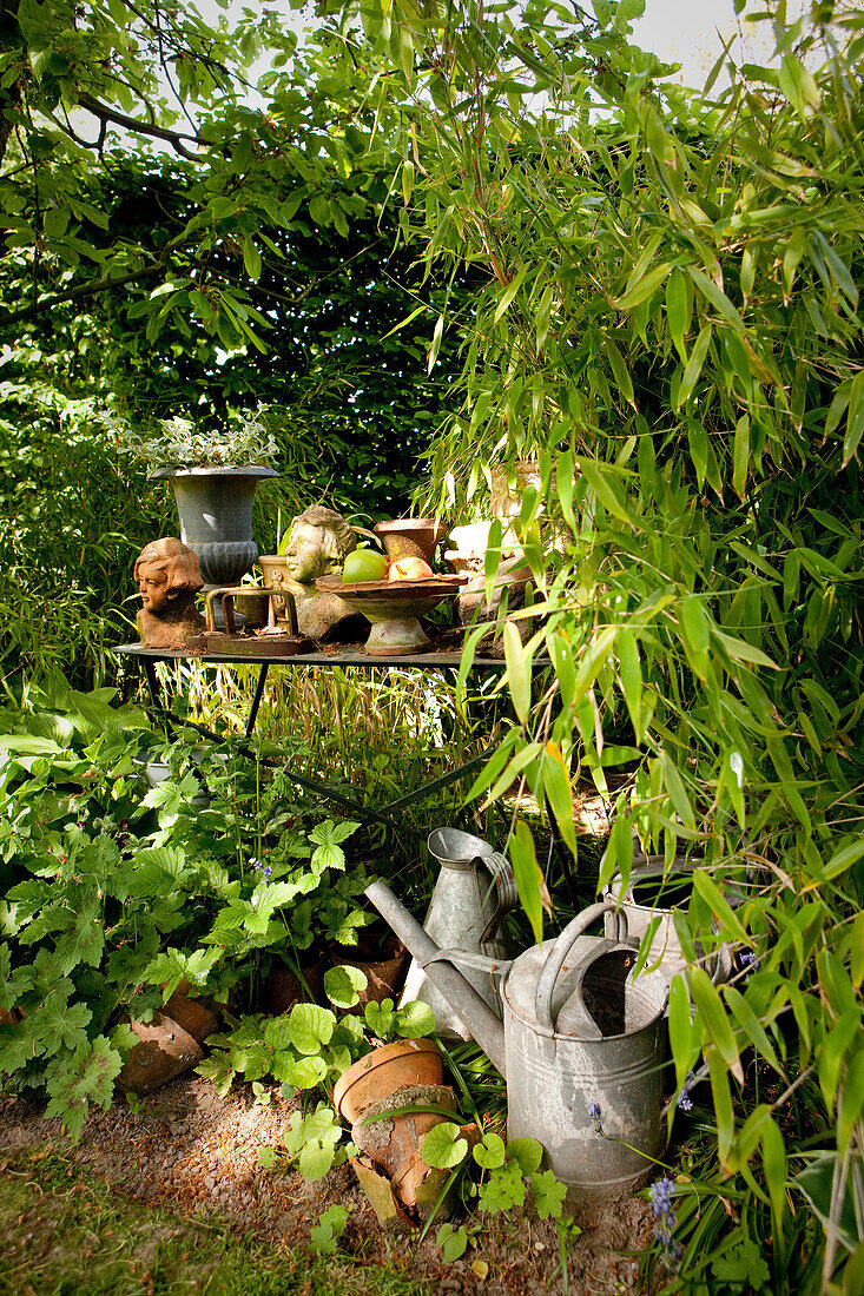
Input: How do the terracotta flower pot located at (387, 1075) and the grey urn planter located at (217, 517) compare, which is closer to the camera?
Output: Going with the terracotta flower pot.
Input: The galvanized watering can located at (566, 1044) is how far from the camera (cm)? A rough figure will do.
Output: About 149 centimetres from the camera.
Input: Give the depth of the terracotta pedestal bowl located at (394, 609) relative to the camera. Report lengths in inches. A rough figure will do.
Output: 75 inches or so.
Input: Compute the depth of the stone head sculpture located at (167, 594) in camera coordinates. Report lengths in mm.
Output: Looks like 2093 millimetres.
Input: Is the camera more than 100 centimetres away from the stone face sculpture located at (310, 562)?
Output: Yes.
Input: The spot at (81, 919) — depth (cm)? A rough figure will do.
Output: I'd say 180 centimetres.
